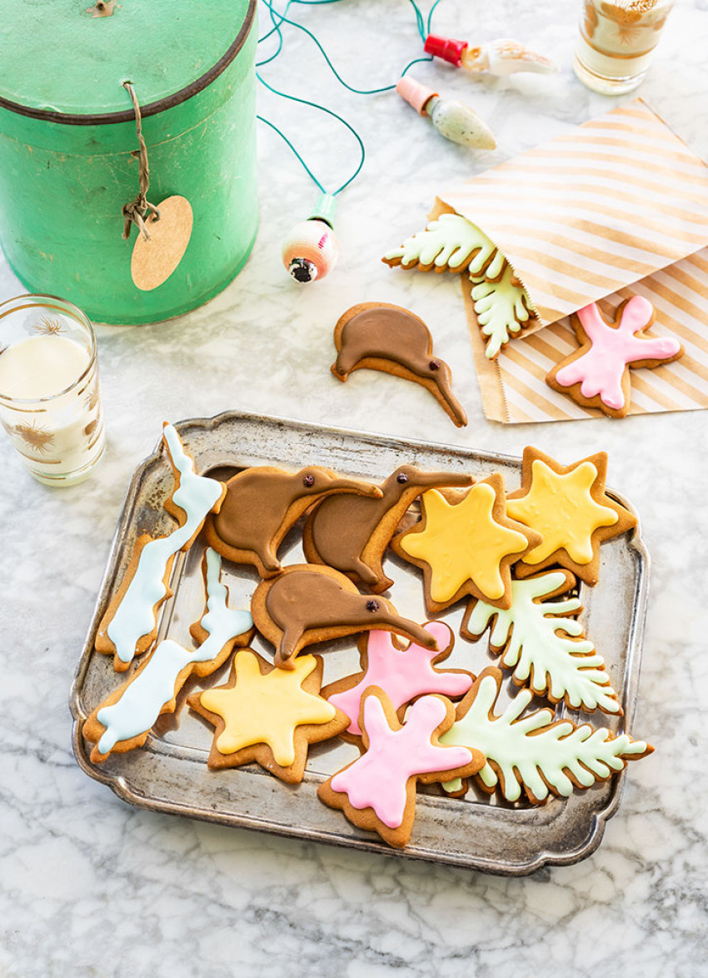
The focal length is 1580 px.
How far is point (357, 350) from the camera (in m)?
0.998
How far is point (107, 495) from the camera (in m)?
0.971
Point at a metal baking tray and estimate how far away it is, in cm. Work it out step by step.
Location: (297, 803)
Edge pixels: (106, 572), (622, 775)
Span in the image = √((622 - 106)² + (775 - 572)²) = 554 px
True span ≈ 30.7 cm
Depth = focal length · true span / span in the image = 1580 · 30.7 / 554 = 87.6 cm
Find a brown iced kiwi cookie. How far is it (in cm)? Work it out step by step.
Location: (321, 612)
Edge pixels: (251, 606), (434, 640)
Span in the image = √((434 - 251)² + (640 - 606)²) = 186 px
True span ≈ 10.4 cm
Depth = focal length · true span / span in the image = 1580 · 10.4 / 186 = 88.3 cm
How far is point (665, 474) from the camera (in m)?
0.991
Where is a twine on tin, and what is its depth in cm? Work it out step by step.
Location: (144, 179)
Edge pixels: (128, 82), (146, 240)
Span in the image = √((146 - 128)² + (240 - 82)²) = 159 px
True span ≈ 9.1 cm
Depth = focal length · true span / span in the image = 1580 · 9.1 / 159 = 90.4 cm
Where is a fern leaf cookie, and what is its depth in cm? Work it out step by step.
Location: (534, 746)
Edge pixels: (451, 726), (644, 756)
Span in the image = √((644 - 451)² + (756 - 726)²) = 195 px
True span ≈ 10.5 cm
Depth = focal length · true span / span in the image = 1580 · 10.5 / 195 = 85.1 cm
